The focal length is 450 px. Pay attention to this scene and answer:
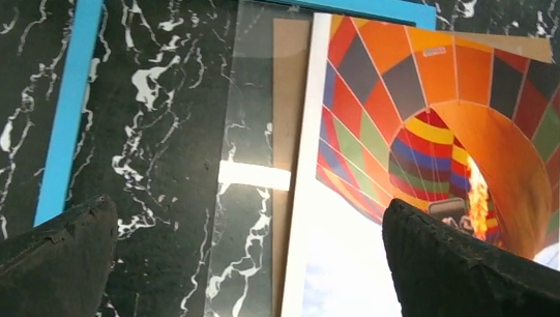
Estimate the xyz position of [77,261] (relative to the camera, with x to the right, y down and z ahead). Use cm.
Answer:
(-5.3, 2.7, 11.4)

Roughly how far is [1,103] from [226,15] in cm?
22.0

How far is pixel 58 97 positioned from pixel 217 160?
15.4 cm

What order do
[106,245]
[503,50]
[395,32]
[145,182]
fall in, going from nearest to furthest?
[106,245] < [145,182] < [395,32] < [503,50]

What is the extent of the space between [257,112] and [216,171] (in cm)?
6.8

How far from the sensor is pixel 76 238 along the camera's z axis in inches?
4.48

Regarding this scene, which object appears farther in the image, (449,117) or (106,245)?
(449,117)

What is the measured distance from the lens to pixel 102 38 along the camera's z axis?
0.405m

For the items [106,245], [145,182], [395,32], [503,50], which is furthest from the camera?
[503,50]

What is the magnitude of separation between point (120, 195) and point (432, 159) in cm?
29.0

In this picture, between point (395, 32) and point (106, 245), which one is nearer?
point (106, 245)

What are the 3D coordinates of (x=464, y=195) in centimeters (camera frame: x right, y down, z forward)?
(17.5, 3.5, 43.6)

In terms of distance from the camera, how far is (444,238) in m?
0.108

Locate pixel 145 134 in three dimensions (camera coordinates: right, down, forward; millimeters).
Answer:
(-123, -22, 403)

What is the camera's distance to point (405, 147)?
424mm

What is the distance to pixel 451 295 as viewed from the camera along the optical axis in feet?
0.330

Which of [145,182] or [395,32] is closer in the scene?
[145,182]

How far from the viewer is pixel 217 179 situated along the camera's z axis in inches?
16.15

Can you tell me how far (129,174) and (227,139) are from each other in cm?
9.4

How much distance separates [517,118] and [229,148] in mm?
295

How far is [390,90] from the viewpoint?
16.85 inches

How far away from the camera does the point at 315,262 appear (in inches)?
15.59

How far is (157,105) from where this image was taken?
408 mm
